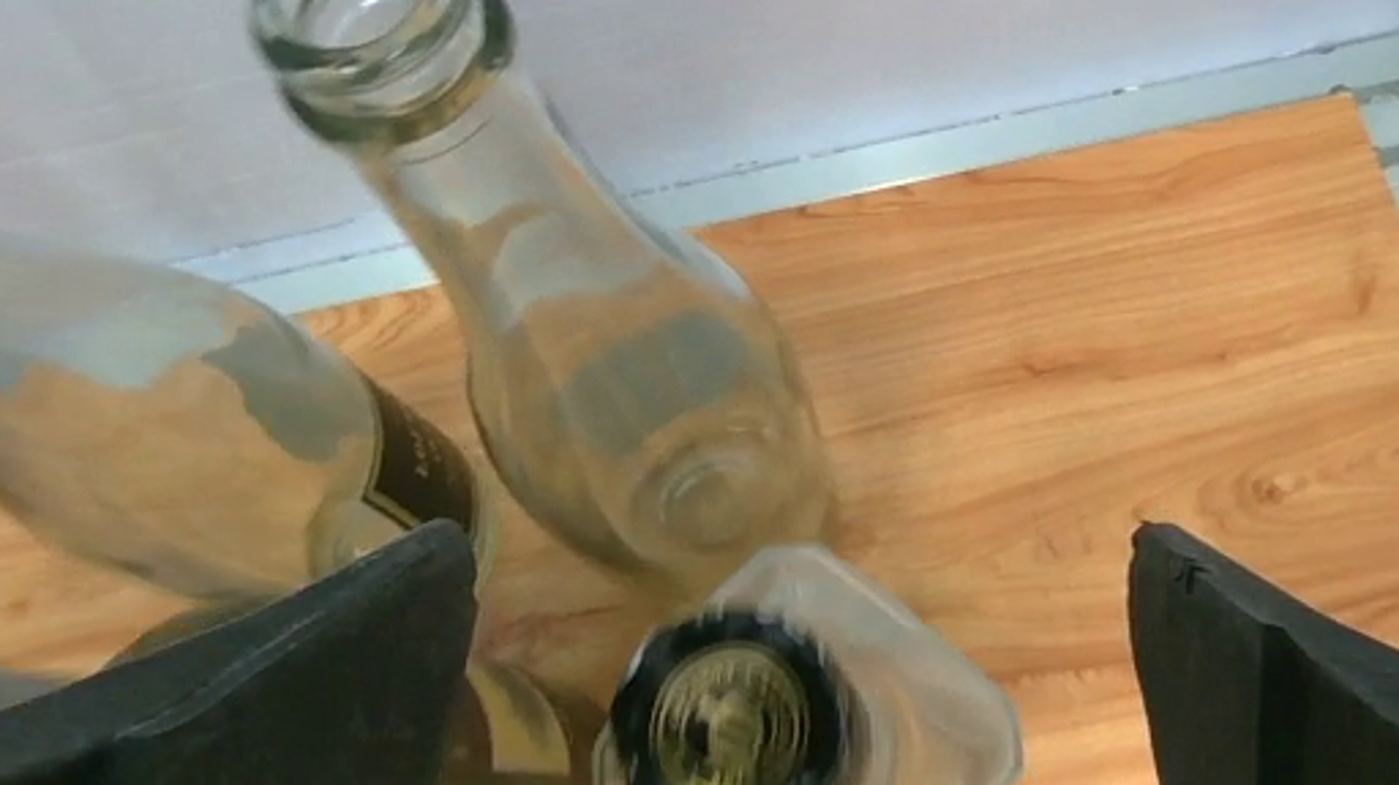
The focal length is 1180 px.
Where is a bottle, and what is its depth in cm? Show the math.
Location: (178, 434)
Endpoints: (20, 518), (116, 261)
Apparent span = sqrt((116 - 20)**2 + (518 - 261)**2) = 274 px
Physical span ~ 6.2 cm
Depth = focal length * physical span / apparent span = 1180 * 6.2 / 274 = 26.7 cm
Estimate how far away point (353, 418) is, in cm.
31.9
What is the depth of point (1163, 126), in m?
0.473
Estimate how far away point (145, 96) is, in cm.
38.3
